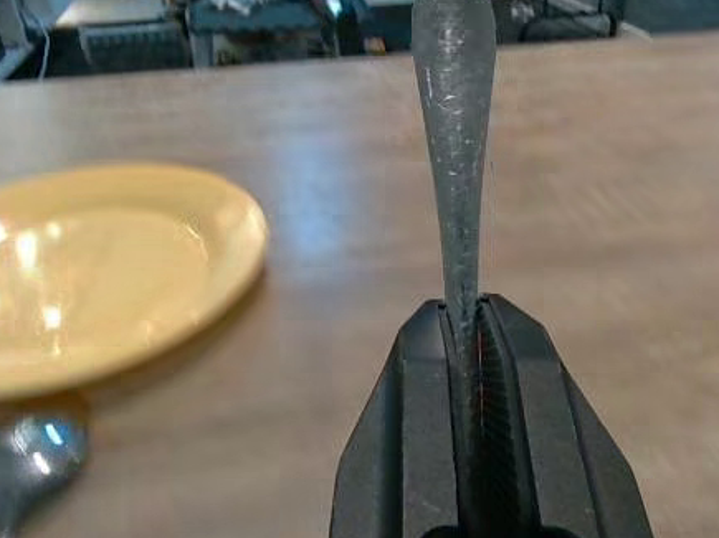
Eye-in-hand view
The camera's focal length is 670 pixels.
Depth-wise, the silver utensil at [455, 93] or the spoon at [12, 464]: which comes first?
Between the silver utensil at [455, 93] and the spoon at [12, 464], the one closer to the camera is the silver utensil.
does the point at [609, 236] exceed 500 millimeters in distance from the camera
nope
Please report the distance between the lens and the point at [261, 169]. [mm]
Seen from the camera, the point at [261, 169] lies at a depth of 434 millimeters.
At what distance from the camera does the point at [299, 113] appear, in mm?
The camera sees the point at [299, 113] at a depth of 523 millimeters.
depth from camera for the point at [447, 75]
[mm]
Seen from the camera, the point at [447, 75] lies at a depth of 117 millimeters.
What's the distance from my viewpoint to the point at [623, 329], in mm?
From the viewpoint of this photo, the point at [623, 329] is 290 millimeters away.
